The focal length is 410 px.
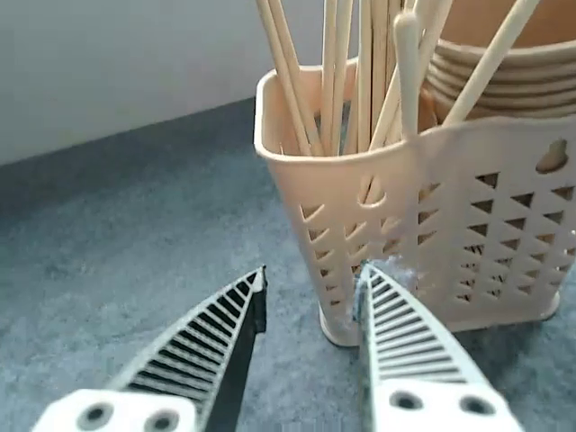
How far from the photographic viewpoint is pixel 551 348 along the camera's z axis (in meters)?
0.22

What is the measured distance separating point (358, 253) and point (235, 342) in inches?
4.38

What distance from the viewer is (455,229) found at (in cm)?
19.1

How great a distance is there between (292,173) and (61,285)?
0.832 feet

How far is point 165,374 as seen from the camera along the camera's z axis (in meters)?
0.09

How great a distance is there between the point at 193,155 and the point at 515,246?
0.969ft

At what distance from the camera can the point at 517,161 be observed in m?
0.16

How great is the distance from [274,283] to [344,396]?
88mm

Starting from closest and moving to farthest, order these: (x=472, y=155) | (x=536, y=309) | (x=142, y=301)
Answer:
(x=472, y=155) → (x=536, y=309) → (x=142, y=301)

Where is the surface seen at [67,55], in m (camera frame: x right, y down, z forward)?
(-0.243, -0.177, 0.448)

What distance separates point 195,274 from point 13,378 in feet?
0.46

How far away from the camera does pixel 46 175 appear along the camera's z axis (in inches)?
17.04

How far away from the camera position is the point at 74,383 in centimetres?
26.5

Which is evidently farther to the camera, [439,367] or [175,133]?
[175,133]

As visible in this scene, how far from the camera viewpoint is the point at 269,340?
25.4 centimetres

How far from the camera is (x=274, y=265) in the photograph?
0.952ft

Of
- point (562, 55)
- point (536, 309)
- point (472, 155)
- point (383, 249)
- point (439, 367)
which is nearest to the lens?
point (439, 367)

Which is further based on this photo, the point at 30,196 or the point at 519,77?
the point at 30,196

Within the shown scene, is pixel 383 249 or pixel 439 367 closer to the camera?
pixel 439 367

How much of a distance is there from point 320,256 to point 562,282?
0.440ft

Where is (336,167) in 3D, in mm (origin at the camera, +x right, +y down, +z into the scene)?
(19, -19, 161)

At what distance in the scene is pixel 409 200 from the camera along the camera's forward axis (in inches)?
6.92

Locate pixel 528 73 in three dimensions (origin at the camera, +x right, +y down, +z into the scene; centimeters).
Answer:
(8.3, -4.9, 14.0)
